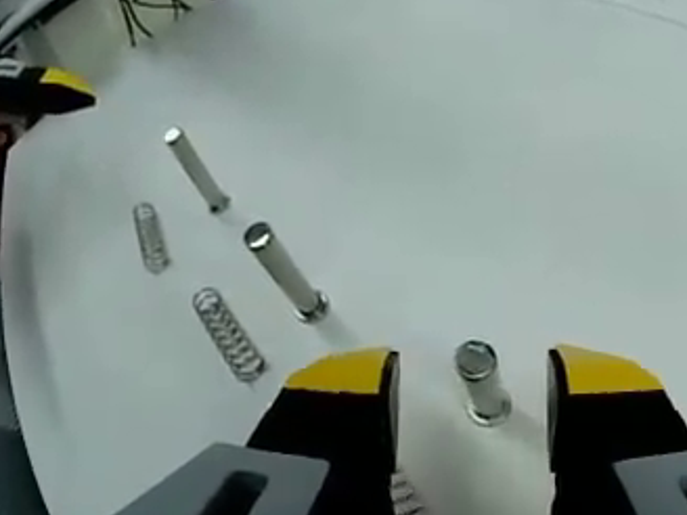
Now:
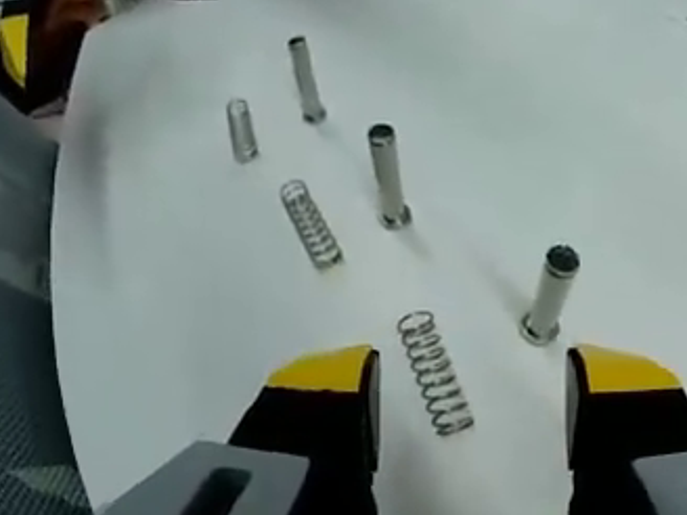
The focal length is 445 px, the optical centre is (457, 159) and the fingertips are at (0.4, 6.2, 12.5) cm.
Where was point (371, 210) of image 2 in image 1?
[288, 304]
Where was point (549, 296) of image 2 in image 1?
[478, 392]
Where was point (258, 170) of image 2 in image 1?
[172, 280]
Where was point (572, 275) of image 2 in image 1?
[491, 372]
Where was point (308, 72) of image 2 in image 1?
[199, 165]
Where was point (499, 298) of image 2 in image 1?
[439, 379]
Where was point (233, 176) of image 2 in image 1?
[149, 291]
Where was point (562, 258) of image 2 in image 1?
[475, 357]
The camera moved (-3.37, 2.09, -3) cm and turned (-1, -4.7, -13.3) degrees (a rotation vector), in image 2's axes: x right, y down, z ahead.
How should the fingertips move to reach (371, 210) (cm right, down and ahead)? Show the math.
Match in image 1: (288, 304)
Lens distortion: too large to triangulate
Depth ~ 23.2 cm
Right of the camera = (x - centre x) * depth / focal length = (371 - 457) * 23.2 / 445 = -4.5 cm
Down from the camera = (y - centre y) * depth / focal length = (210 - 159) * 23.2 / 445 = 2.7 cm
Offset = (right, down, depth) - fingertips = (-4.5, 2.7, 23.2) - (0.4, 6.2, 12.5) = (-4.9, -3.5, 10.7) cm
Would the fingertips close on that exact spot? no
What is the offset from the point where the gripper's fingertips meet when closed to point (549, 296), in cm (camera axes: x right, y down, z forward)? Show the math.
Match in image 1: (478, 392)
Lens distortion: too large to triangulate
Depth ~ 15.2 cm
Right of the camera ~ 3.3 cm
Down from the camera ~ 4.9 cm
Offset = (right, down, depth) - fingertips = (3.3, 4.9, 15.2) - (0.4, 6.2, 12.5) = (2.9, -1.3, 2.7) cm
Would the fingertips close on that exact spot? no
